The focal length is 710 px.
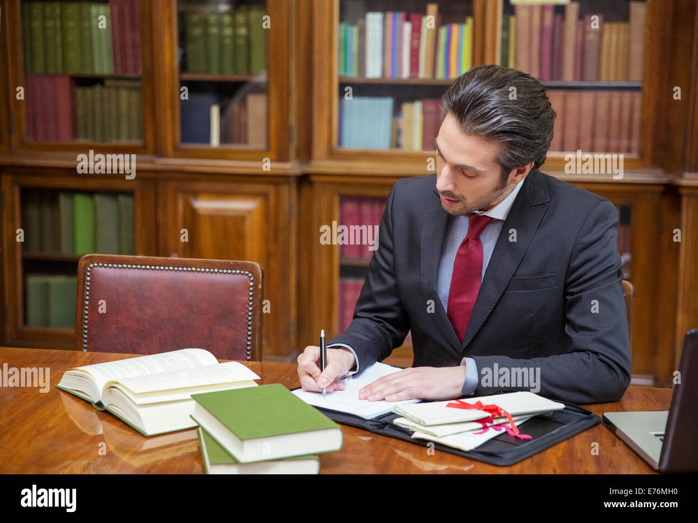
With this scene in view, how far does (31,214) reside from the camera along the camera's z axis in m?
3.51

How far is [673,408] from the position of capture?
3.12 feet

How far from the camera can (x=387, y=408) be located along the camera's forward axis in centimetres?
118

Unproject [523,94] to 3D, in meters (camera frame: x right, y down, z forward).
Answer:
(0.35, -0.33, 1.41)

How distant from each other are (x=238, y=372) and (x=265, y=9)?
229cm

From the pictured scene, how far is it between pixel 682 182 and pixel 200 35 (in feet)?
7.23

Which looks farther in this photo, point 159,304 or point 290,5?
point 290,5

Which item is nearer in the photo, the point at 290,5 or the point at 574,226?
the point at 574,226

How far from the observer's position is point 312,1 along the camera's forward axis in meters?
3.17

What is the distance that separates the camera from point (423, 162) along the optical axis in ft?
10.5

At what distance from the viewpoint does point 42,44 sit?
341 cm

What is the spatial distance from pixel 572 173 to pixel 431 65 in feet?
2.60

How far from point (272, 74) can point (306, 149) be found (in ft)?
1.27

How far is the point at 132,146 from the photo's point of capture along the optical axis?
3332 millimetres

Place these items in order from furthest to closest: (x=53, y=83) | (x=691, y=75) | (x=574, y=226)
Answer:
(x=53, y=83), (x=691, y=75), (x=574, y=226)

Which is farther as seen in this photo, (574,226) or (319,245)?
(319,245)

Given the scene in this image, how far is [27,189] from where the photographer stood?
3.47 meters

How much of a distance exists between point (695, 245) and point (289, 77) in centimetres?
188

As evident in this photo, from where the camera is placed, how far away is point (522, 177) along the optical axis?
1552 millimetres

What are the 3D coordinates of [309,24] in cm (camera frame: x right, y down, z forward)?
(-18, -108, 321)

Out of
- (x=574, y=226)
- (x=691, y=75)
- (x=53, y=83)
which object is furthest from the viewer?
(x=53, y=83)

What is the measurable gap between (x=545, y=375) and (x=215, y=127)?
240 cm

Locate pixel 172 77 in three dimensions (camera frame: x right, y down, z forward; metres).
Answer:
(-0.81, -0.84, 3.24)
